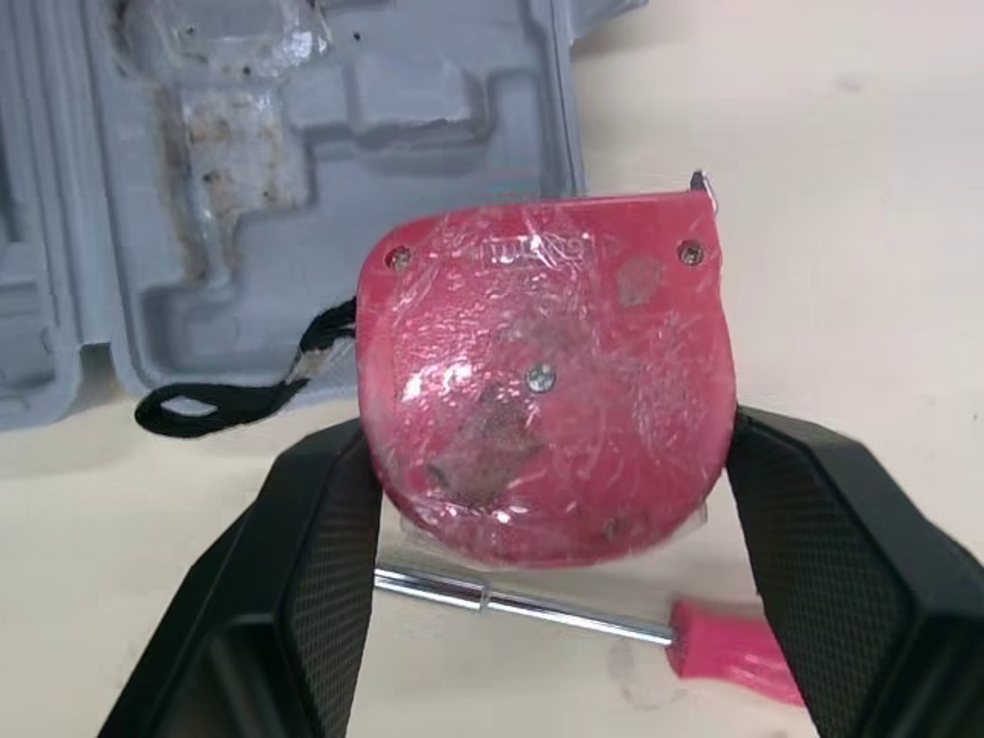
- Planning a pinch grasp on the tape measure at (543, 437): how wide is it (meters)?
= 0.056
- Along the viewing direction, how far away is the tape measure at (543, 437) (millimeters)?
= 88
